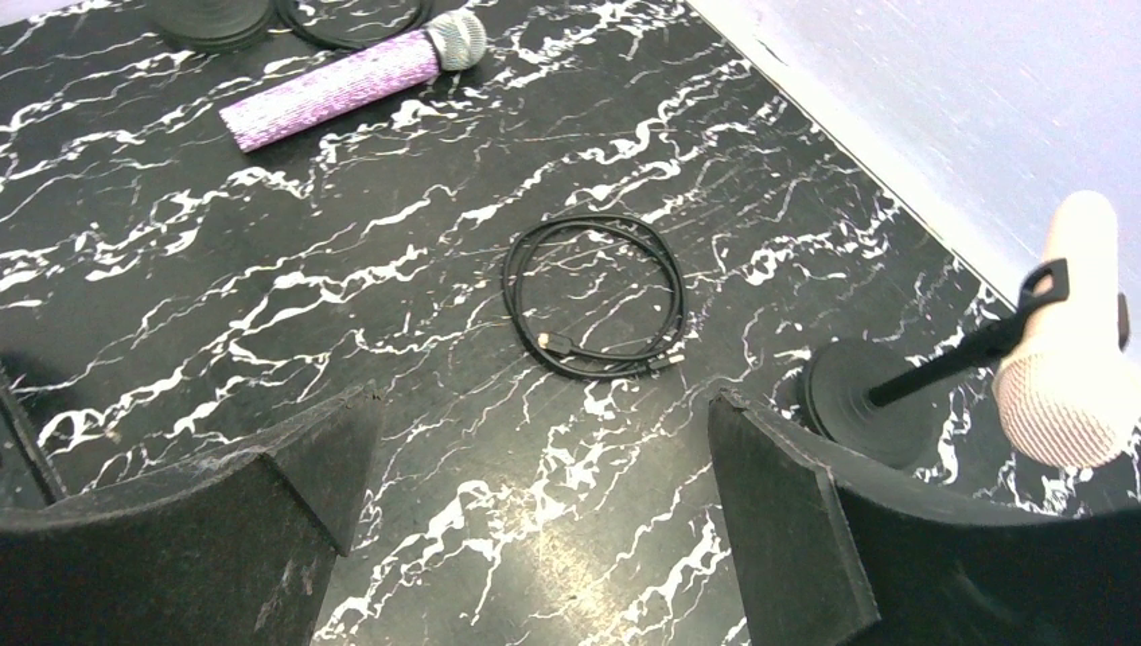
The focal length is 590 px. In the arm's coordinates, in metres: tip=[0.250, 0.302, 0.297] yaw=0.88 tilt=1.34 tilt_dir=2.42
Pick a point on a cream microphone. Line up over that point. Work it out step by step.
Cream microphone: at (1077, 343)
Where the gripper would land: (504, 536)
Gap right in the image ≈ 0.231 m
Gap up in the image ≈ 0.051 m
Image right, in the arm's axes = (cos(yaw), sin(yaw)) = (cos(0.88), sin(0.88)) = (0.637, 0.771)
Image up, in the arm's axes = (-sin(yaw), cos(yaw)) = (-0.771, 0.637)
Move = gap right × image right + gap up × image up = 0.231 × (0.637, 0.771) + 0.051 × (-0.771, 0.637) = (0.108, 0.211) m
Target = tip + move = (0.250, 0.302) + (0.108, 0.211) = (0.358, 0.513) m
Distance to move = √(0.108² + 0.211²) = 0.237 m
Lined up before moving (within 0.02 m)? 0.237 ≥ 0.02, so no
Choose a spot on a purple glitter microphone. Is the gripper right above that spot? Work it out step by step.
Purple glitter microphone: at (343, 88)
Where the gripper would land: (504, 536)
Gap right in the image ≈ -0.153 m
Gap up in the image ≈ 0.353 m
Image right, in the arm's axes = (cos(yaw), sin(yaw)) = (cos(0.88), sin(0.88)) = (0.637, 0.771)
Image up, in the arm's axes = (-sin(yaw), cos(yaw)) = (-0.771, 0.637)
Move = gap right × image right + gap up × image up = -0.153 × (0.637, 0.771) + 0.353 × (-0.771, 0.637) = (-0.370, 0.107) m
Target = tip + move = (0.250, 0.302) + (-0.370, 0.107) = (-0.120, 0.409) m
Distance to move = √((-0.370)² + 0.107²) = 0.385 m
Lined up (within 0.02 m)? 0.385 ≥ 0.02, so no
